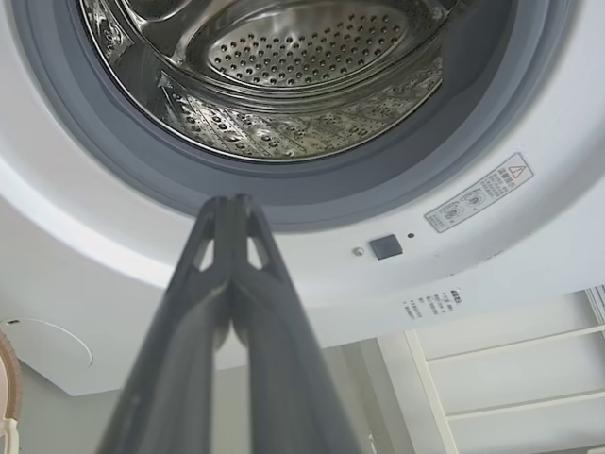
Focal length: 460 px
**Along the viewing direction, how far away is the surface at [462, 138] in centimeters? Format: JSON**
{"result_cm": 33.7}

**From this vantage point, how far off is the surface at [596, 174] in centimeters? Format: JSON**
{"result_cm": 33.9}

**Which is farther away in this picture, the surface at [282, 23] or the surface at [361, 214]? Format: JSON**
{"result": "surface at [282, 23]"}

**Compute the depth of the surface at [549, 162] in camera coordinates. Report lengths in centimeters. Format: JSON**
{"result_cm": 35.0}

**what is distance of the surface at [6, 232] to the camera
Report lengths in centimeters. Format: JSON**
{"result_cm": 38.6}

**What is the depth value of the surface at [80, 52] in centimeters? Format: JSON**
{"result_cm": 34.4}

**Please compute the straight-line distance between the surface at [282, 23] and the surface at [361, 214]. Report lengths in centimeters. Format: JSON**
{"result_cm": 44.3}

